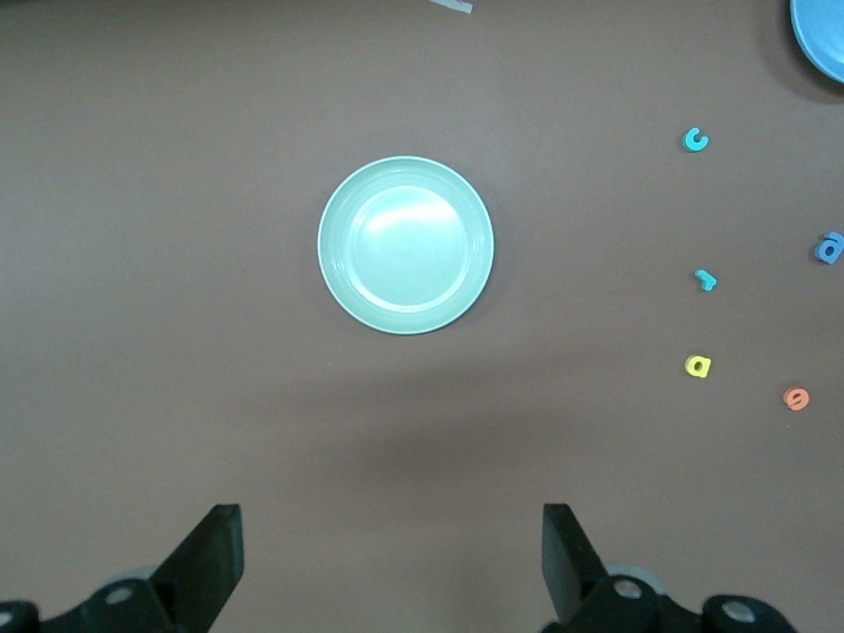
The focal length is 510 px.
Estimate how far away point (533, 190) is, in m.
0.583
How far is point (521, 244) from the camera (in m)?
0.591
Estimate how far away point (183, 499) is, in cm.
63.9
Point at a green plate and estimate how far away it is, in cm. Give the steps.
Pixel: (405, 247)
Endpoints: (406, 157), (406, 334)
Apparent size = 334 - 157 = 177 px
Actual size ≈ 19.6 cm
Distance = focal length * actual size / apparent size = 510 * 19.6 / 177 = 56.5 cm
